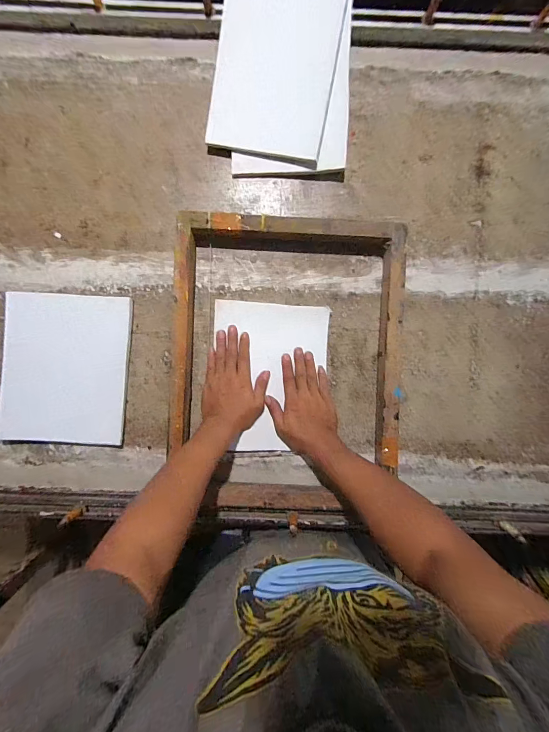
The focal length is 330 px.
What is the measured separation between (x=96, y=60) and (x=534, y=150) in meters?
0.817

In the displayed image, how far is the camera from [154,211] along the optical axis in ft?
1.967

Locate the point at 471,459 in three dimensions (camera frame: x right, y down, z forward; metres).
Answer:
(0.365, 0.172, 0.620)

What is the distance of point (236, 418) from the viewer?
55.9cm

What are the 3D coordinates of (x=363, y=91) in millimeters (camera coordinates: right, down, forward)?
(163, -500, 571)

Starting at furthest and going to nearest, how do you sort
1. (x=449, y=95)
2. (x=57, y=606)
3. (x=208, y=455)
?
1. (x=449, y=95)
2. (x=208, y=455)
3. (x=57, y=606)

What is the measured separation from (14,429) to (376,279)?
2.342 feet

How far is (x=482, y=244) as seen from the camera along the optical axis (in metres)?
0.596

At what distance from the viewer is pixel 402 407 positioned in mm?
623

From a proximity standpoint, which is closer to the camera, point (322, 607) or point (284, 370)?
point (322, 607)

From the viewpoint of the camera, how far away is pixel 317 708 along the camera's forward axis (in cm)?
20.4

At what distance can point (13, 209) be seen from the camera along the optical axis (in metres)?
0.598

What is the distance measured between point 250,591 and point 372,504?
0.224m

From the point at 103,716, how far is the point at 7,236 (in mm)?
707

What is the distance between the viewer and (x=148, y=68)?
573 millimetres

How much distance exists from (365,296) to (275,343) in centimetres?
19.1

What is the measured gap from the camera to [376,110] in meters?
0.578

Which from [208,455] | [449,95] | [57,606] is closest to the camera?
[57,606]

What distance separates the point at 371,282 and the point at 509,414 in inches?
13.85

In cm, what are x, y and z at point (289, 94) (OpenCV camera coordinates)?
(2.5, -46.6, 53.8)

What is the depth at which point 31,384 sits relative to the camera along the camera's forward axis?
0.605 m

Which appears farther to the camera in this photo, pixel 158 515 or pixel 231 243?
pixel 231 243
